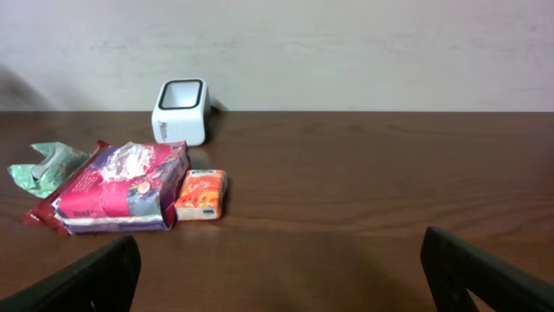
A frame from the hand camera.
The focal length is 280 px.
How far are the gripper fingertips from the orange bar wrapper at (x=199, y=203)? Round it. Don't use digits. Twenty-four centimetres
how much do we shift the wrist sideways to center the fingers on the teal packet at (x=39, y=178)
Round it. Don't use digits. Left: thirty-one centimetres
Along the approach direction, how far must the gripper still advance to reach the teal packet at (x=39, y=178)? Round it. Don't use digits. Twenty-four centimetres
